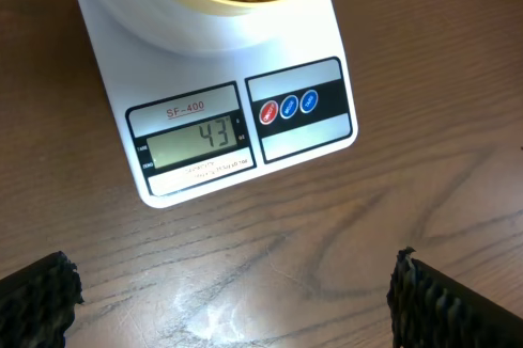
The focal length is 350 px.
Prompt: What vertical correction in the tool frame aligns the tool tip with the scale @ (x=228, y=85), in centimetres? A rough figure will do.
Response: Up: 2 cm.

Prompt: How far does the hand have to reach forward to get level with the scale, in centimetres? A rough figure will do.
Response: 14 cm.

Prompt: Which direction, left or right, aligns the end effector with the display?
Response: Left.

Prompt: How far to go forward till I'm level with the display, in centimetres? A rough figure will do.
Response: 12 cm.

